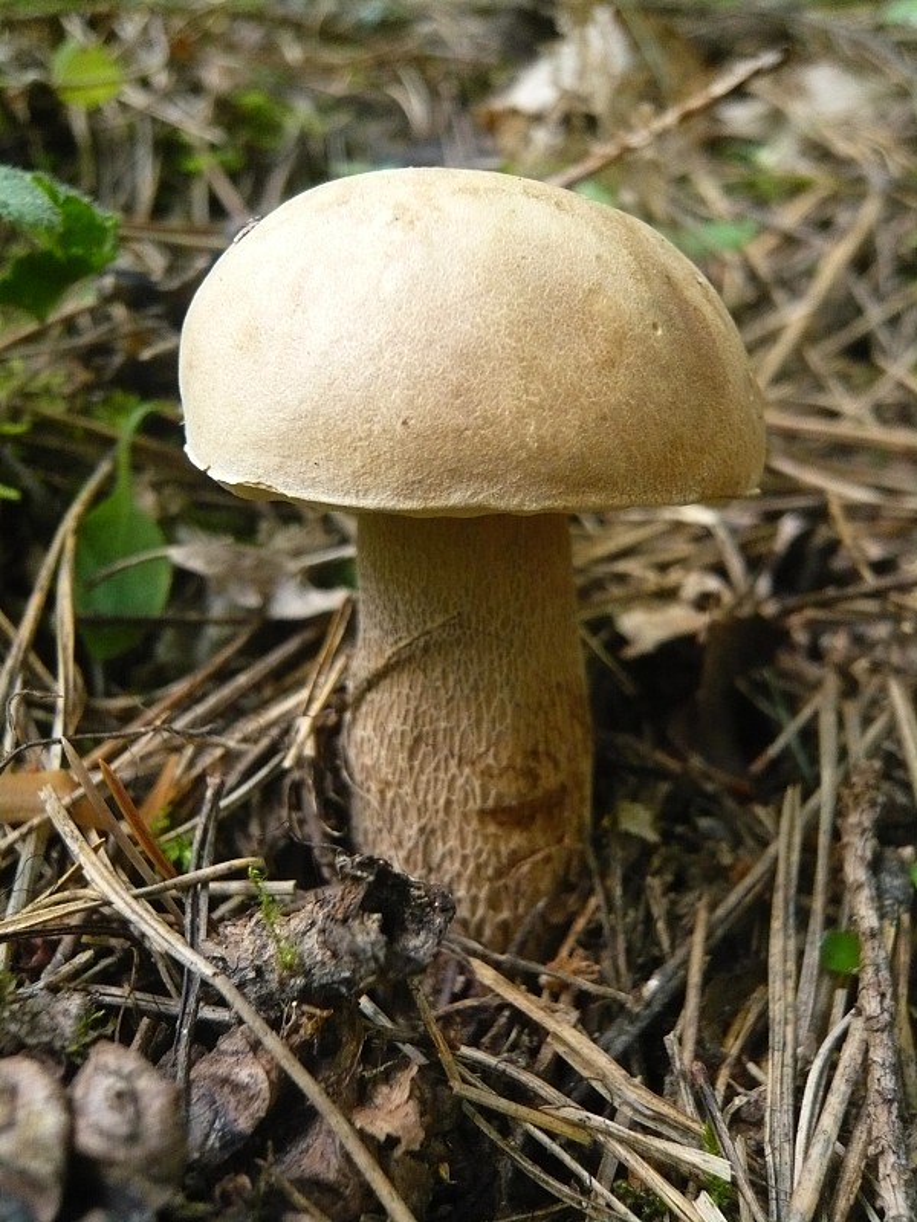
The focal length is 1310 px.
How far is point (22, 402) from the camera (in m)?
0.201
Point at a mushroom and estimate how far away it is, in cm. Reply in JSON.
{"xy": [468, 474], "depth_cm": 12.9}
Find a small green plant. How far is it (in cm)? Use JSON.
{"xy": [121, 562], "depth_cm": 19.1}
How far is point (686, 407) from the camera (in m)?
0.139
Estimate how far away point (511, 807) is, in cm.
16.9
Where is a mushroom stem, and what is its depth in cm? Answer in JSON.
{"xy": [469, 709], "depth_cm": 16.6}
